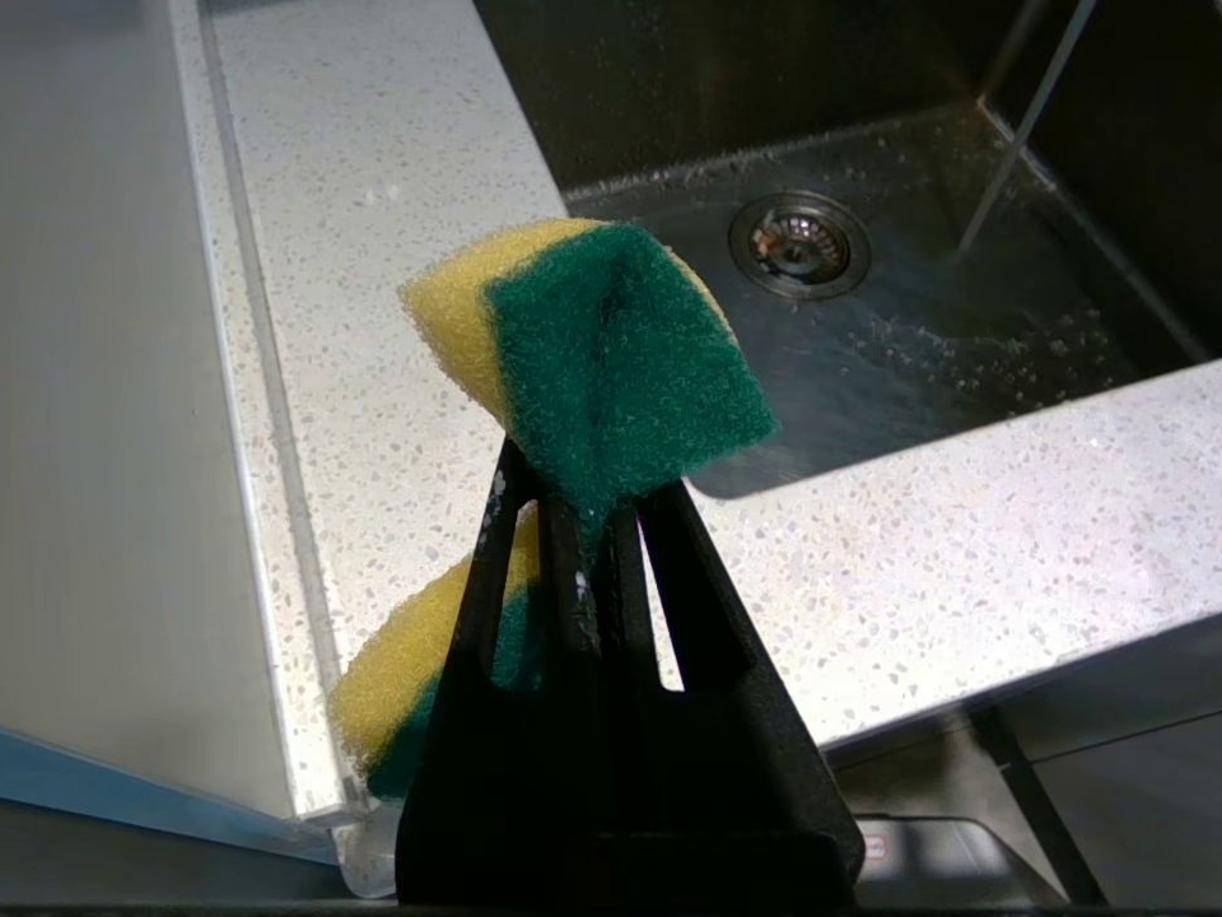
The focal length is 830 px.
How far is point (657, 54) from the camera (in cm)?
62.4
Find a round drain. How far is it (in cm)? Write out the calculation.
Position in the image: (802, 252)
Endpoints: (731, 245), (868, 245)
Apparent span = 868 - 731 = 137 px
Physical span ~ 11.3 cm
Depth = focal length * physical span / apparent span = 830 * 11.3 / 137 = 68.5 cm
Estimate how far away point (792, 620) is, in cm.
31.1
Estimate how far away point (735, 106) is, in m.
0.687
